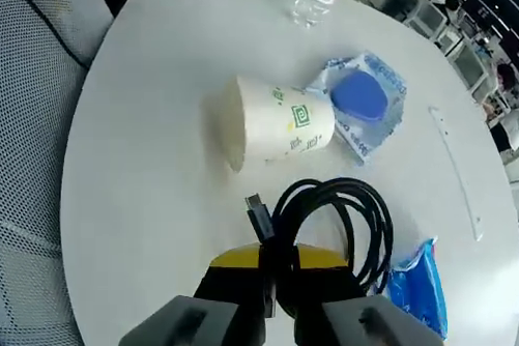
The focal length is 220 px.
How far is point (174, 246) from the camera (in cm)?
13.6
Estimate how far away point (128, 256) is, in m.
0.119
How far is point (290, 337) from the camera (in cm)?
12.8
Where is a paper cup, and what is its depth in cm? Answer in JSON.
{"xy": [269, 123], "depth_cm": 14.4}
